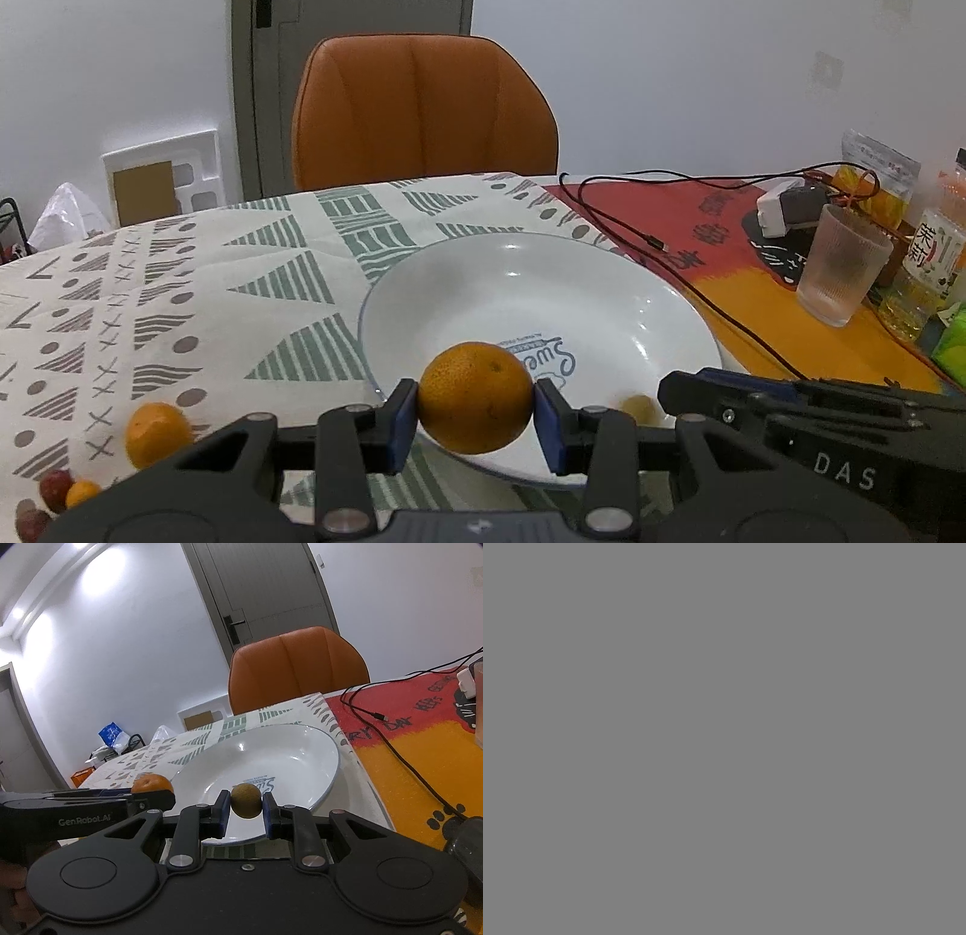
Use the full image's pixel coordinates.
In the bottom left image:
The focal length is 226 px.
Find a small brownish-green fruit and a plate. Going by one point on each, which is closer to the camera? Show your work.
Small brownish-green fruit: at (246, 800), depth ≈ 12.8 cm
Plate: at (302, 748), depth ≈ 27.0 cm
Depths: 12.8 < 27.0
Answer: small brownish-green fruit
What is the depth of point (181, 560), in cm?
124.2
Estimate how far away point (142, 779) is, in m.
0.19
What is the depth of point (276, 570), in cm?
127.1
